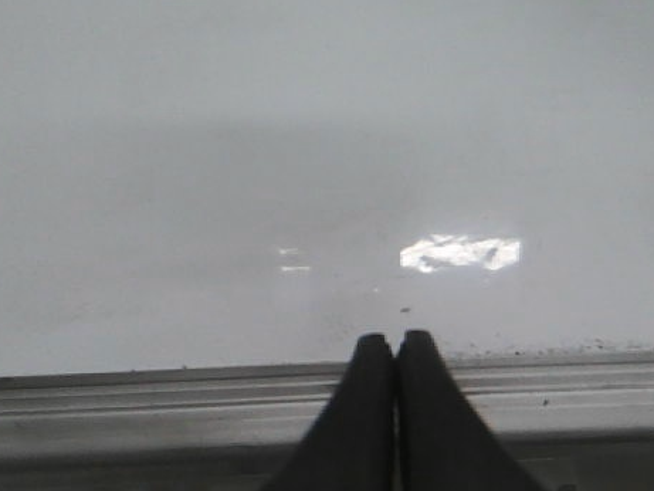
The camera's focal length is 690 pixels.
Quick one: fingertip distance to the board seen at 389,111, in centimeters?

The board seen at 389,111 is 8.6 centimeters away.

